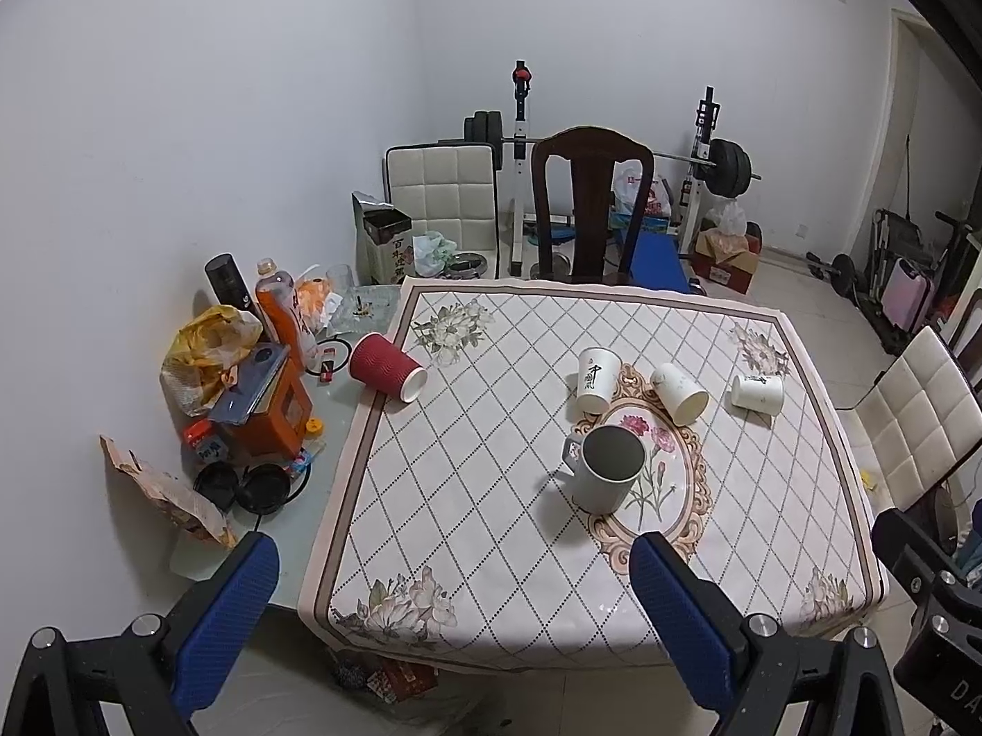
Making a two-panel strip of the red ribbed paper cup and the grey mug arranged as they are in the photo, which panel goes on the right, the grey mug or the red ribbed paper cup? the grey mug
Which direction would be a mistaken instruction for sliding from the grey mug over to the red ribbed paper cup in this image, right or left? right
